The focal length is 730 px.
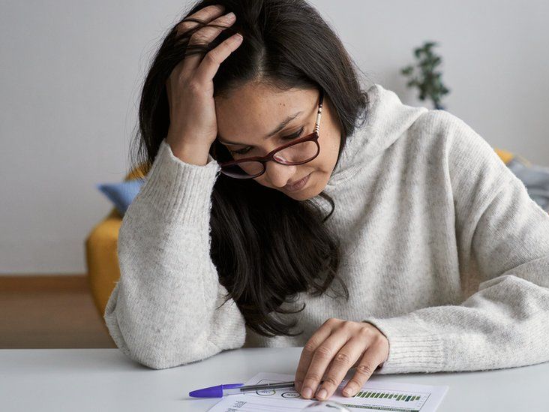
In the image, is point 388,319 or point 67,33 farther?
point 67,33

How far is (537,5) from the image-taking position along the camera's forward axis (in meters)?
4.04

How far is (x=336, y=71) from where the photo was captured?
1.15 metres

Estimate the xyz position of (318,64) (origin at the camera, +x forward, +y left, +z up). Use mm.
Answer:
(1118, -67, 215)

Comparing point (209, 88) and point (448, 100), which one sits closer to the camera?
point (209, 88)

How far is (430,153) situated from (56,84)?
3534 millimetres

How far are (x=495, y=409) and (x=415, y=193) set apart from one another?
54 cm

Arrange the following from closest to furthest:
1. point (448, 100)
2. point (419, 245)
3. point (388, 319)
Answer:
1. point (388, 319)
2. point (419, 245)
3. point (448, 100)

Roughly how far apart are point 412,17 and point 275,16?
326 centimetres

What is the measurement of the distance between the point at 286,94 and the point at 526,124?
3378 millimetres

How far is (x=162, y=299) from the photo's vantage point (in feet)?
3.62

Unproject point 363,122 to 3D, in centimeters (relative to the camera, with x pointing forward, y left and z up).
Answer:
(125, -15, 14)

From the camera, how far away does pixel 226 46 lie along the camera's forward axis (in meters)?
1.05

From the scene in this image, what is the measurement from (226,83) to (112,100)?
136 inches

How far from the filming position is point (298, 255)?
4.14ft

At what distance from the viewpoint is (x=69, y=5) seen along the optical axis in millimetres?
4338

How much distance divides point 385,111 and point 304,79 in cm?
23

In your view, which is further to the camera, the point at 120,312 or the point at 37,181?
the point at 37,181

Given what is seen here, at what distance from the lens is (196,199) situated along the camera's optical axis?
3.58 ft

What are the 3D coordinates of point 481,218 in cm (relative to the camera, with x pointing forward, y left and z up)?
(121, -34, -2)

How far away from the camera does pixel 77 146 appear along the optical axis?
4412 millimetres

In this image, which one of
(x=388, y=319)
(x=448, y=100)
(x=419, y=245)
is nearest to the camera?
(x=388, y=319)

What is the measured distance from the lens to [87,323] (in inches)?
148
